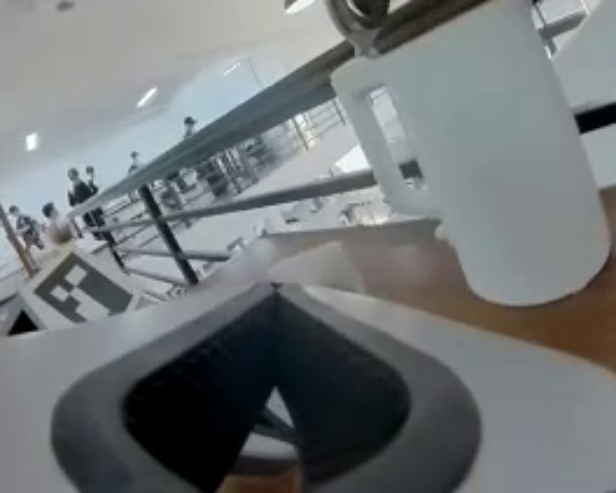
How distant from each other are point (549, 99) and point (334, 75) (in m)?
0.197

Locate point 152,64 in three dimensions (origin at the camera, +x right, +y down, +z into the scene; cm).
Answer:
(-244.2, -268.0, 457.4)

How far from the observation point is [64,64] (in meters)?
3.850

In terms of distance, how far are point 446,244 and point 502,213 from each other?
0.538ft

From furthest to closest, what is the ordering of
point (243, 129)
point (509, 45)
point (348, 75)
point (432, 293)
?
1. point (243, 129)
2. point (432, 293)
3. point (348, 75)
4. point (509, 45)

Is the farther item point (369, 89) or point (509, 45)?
point (369, 89)

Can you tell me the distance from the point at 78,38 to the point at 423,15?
5.493 meters

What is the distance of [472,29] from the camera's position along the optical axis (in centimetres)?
19.7

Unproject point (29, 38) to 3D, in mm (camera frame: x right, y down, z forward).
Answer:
(-3948, -2553, 3396)

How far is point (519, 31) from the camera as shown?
198 mm

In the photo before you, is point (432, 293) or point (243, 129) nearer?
point (432, 293)

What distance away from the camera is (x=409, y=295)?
0.383 m

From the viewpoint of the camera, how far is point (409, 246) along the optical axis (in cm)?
46.8

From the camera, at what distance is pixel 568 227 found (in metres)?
0.257

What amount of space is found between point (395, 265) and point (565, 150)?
0.246 m

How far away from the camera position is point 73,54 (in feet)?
12.664

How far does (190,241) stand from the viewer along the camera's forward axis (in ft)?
15.192

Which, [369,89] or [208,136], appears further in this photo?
[208,136]

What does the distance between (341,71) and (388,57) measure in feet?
0.270

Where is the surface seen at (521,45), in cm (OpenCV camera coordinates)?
(15.9, -13.0, 20.2)

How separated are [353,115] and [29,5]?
534.8 centimetres

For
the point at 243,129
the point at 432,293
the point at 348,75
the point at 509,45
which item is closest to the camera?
the point at 509,45

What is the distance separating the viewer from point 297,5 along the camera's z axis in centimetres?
397.4
